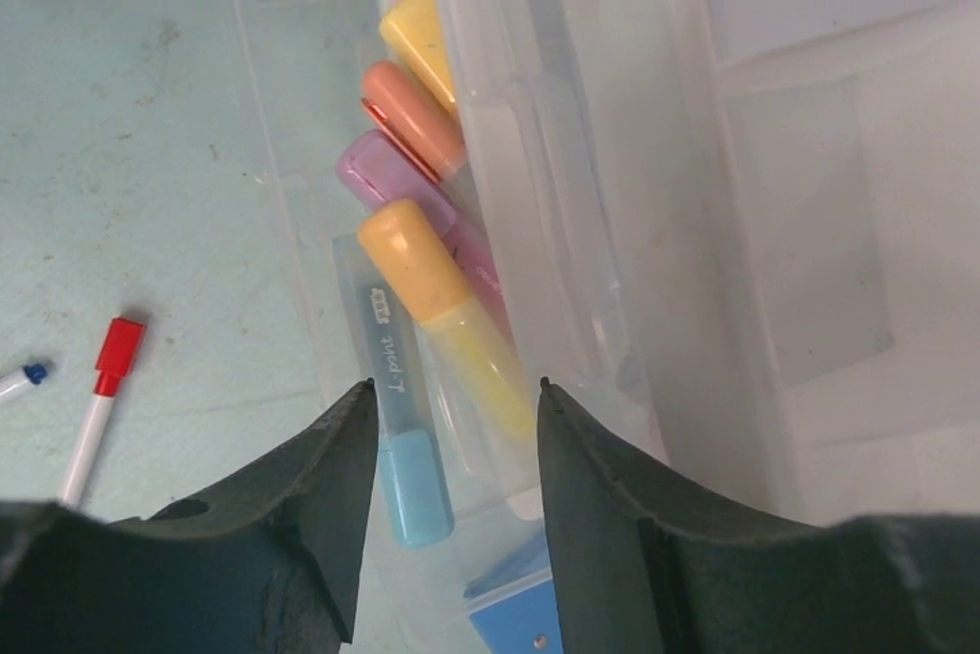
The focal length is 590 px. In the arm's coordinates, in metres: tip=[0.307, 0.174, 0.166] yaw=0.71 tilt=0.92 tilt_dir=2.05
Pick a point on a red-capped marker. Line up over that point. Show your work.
Red-capped marker: pixel (124, 337)
Spot straight below the gripper: (405, 373)
Gap right in the image ≈ -0.109 m
Gap up in the image ≈ 0.012 m
Image right, in the arm's axes = (cos(yaw), sin(yaw)) = (cos(0.71), sin(0.71)) = (0.758, 0.652)
Image up, in the arm's axes = (-sin(yaw), cos(yaw)) = (-0.652, 0.758)
Move = gap right × image right + gap up × image up = -0.109 × (0.758, 0.652) + 0.012 × (-0.652, 0.758) = (-0.090, -0.062) m
New position = tip + move = (0.307, 0.174) + (-0.090, -0.062) = (0.217, 0.112) m
Distance to move = √((-0.090)² + (-0.062)²) = 0.109 m
Lined up before moving (within 0.02 m)? 0.109 ≥ 0.02, so no
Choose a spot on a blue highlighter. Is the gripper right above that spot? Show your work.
Blue highlighter: pixel (380, 323)
Spot straight below the gripper: (405, 373)
Gap right in the image ≈ -0.009 m
Gap up in the image ≈ 0.017 m
Image right, in the arm's axes = (cos(yaw), sin(yaw)) = (cos(0.71), sin(0.71)) = (0.758, 0.652)
Image up, in the arm's axes = (-sin(yaw), cos(yaw)) = (-0.652, 0.758)
Move = gap right × image right + gap up × image up = -0.009 × (0.758, 0.652) + 0.017 × (-0.652, 0.758) = (-0.018, 0.007) m
New position = tip + move = (0.307, 0.174) + (-0.018, 0.007) = (0.289, 0.181) m
Distance to move = √((-0.018)² + 0.007²) = 0.019 m
Lined up (within 0.02 m)? 0.019 < 0.02, so yes
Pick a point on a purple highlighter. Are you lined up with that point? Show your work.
Purple highlighter: pixel (384, 180)
Spot straight below the gripper: (405, 373)
Gap right in the image ≈ -0.009 m
Gap up in the image ≈ 0.067 m
Image right, in the arm's axes = (cos(yaw), sin(yaw)) = (cos(0.71), sin(0.71)) = (0.758, 0.652)
Image up, in the arm's axes = (-sin(yaw), cos(yaw)) = (-0.652, 0.758)
Move = gap right × image right + gap up × image up = -0.009 × (0.758, 0.652) + 0.067 × (-0.652, 0.758) = (-0.051, 0.045) m
New position = tip + move = (0.307, 0.174) + (-0.051, 0.045) = (0.256, 0.219) m
Distance to move = √((-0.051)² + 0.045²) = 0.068 m
Lined up (within 0.02 m)? 0.068 ≥ 0.02, so no
